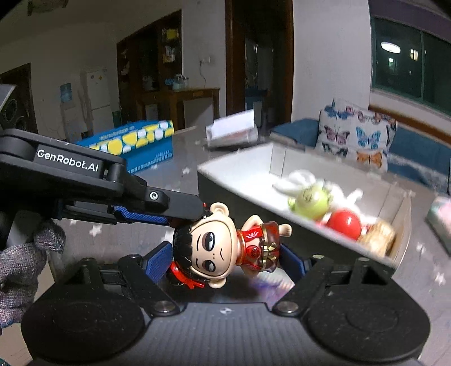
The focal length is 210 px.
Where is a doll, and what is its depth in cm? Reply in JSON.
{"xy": [209, 247], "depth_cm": 12.7}
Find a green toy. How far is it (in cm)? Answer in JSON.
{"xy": [310, 203], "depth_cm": 25.4}
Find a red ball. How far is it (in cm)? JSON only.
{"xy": [343, 221], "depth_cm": 22.4}
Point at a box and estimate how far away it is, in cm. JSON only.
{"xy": [144, 142], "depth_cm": 44.0}
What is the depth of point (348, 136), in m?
1.34
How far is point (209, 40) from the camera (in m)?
2.13
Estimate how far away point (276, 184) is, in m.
0.37
